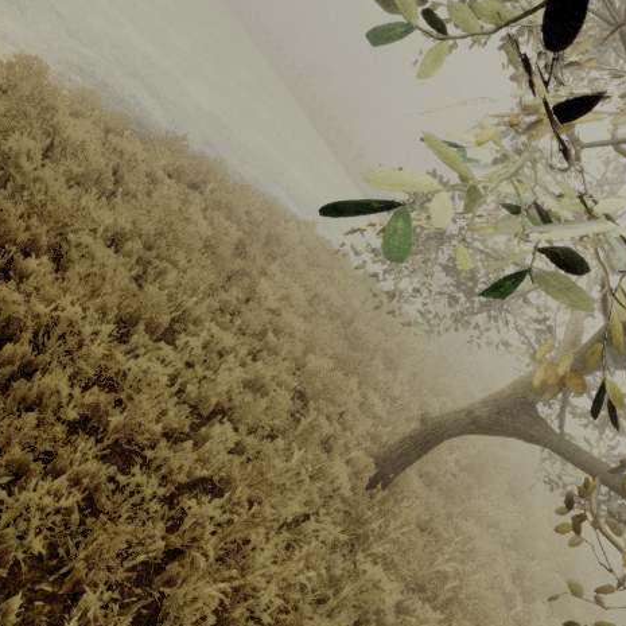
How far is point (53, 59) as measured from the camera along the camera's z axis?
8327 mm

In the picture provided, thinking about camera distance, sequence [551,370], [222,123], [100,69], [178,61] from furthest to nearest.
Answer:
[178,61], [222,123], [100,69], [551,370]

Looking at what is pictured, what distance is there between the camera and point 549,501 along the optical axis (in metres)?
11.7

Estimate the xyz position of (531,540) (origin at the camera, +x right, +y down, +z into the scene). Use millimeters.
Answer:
(4428, 4636, 8491)

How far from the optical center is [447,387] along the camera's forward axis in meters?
11.0

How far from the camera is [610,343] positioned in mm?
4201

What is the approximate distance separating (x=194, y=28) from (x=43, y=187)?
82.0 ft

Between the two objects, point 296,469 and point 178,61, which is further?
point 178,61

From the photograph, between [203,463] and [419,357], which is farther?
[419,357]

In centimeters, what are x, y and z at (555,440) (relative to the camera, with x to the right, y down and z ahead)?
(277, 147, 483)

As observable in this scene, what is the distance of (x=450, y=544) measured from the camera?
6.13 metres

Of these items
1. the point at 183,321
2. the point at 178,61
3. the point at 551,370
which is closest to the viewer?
the point at 551,370

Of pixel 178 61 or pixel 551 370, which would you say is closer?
pixel 551 370

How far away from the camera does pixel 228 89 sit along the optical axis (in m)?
20.3

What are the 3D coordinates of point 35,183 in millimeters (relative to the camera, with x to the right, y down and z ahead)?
(-3163, -1459, 5020)

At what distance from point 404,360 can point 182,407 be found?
23.3 feet

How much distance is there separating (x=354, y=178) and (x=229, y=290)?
24.9 metres

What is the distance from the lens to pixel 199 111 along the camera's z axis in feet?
45.4

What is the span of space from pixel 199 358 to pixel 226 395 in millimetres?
741

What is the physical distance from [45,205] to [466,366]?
14.2 m
